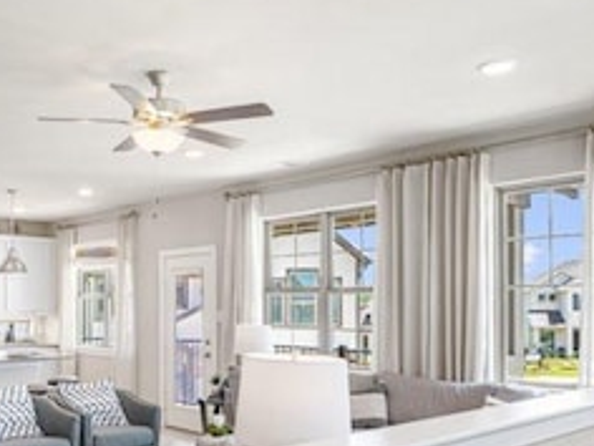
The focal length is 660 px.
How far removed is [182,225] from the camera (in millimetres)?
7835

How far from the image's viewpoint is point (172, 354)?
783 centimetres

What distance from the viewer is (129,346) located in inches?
327

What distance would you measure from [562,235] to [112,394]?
3664 mm

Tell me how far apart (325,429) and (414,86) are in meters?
2.65

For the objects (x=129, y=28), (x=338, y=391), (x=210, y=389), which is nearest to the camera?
(x=338, y=391)

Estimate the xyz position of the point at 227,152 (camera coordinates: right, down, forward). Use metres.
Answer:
(-0.65, -0.58, 5.83)

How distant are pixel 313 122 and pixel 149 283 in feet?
13.3

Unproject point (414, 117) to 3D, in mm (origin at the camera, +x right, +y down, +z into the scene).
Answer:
(737, -693, 4942)

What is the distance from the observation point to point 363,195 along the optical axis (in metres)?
6.27

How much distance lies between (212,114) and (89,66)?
745 mm

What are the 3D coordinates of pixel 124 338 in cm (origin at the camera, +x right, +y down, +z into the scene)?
(-230, 154, 833)

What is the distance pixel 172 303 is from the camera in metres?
7.88

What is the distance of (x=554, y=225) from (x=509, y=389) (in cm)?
126

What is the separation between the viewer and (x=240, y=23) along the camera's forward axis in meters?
3.15

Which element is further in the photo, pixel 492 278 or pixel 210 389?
pixel 210 389

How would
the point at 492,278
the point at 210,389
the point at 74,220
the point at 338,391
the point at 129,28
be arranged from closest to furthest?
the point at 338,391 → the point at 129,28 → the point at 492,278 → the point at 210,389 → the point at 74,220

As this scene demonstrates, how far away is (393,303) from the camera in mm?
5756

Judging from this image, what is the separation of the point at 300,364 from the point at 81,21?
1868mm

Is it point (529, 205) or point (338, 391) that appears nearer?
point (338, 391)

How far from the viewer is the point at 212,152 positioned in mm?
5751

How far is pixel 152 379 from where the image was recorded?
7.98 m

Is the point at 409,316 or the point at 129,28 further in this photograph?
the point at 409,316
